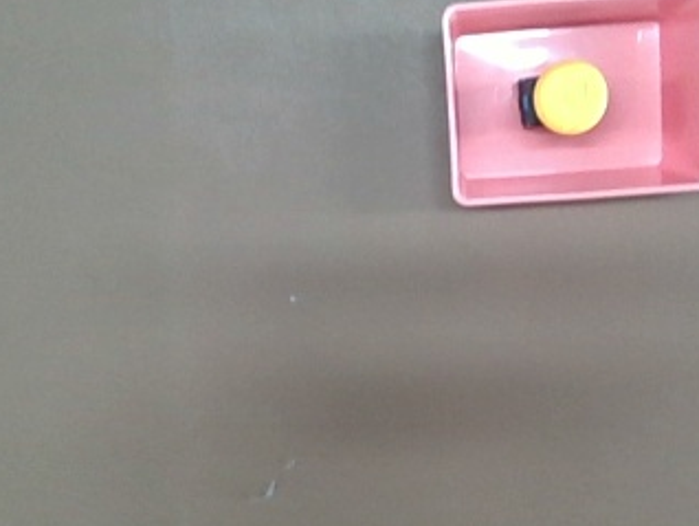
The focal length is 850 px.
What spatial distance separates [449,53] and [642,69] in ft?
0.463

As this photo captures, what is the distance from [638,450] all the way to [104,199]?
388mm

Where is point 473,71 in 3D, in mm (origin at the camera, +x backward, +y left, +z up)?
(-526, -77, 118)

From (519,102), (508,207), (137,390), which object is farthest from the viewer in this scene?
(137,390)

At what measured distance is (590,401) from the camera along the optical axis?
1.824 feet

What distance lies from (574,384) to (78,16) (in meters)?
0.396

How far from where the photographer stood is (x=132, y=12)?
1.759 feet

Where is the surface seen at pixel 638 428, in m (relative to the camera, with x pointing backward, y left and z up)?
(-0.557, -0.191, -0.109)

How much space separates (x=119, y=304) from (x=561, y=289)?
0.951 ft

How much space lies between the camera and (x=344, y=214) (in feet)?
1.798

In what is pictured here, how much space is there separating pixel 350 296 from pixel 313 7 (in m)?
0.183

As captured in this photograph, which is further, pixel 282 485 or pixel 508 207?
pixel 282 485

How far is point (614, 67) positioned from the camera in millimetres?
520

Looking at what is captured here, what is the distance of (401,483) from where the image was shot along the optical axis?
0.573m

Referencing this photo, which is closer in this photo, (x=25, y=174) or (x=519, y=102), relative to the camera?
(x=519, y=102)

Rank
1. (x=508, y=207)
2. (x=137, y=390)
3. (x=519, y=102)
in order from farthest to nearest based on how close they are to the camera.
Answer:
(x=137, y=390) > (x=508, y=207) > (x=519, y=102)

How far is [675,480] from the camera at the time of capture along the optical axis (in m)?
0.560

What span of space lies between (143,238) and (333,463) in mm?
195

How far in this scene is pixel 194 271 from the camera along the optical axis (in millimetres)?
560

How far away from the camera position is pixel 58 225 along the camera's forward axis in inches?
22.08

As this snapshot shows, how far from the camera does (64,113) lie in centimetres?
54.9

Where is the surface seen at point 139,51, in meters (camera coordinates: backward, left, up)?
(-0.540, 0.132, 0.133)
